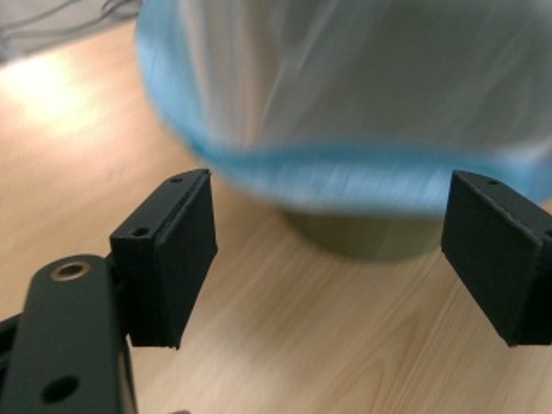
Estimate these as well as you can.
How much distance separates the camera from pixel 137,164?
A: 17.4 centimetres
B: 33.8 centimetres
B
Which is the far one, pixel 190,394 or pixel 2,78?
A: pixel 190,394
B: pixel 2,78
B
How much more remote from the camera is pixel 59,107 than pixel 47,226?
A: 9.7 centimetres
B: 2.7 centimetres
C: 5.2 centimetres
D: 18.4 centimetres
A
which one closer to camera, pixel 90,169 or pixel 280,397?
A: pixel 280,397
B: pixel 90,169
A
Next, the distance between pixel 137,164 and pixel 59,107.
A: 12.7 centimetres
B: 6.9 centimetres
C: 42.8 centimetres
D: 23.3 centimetres
A
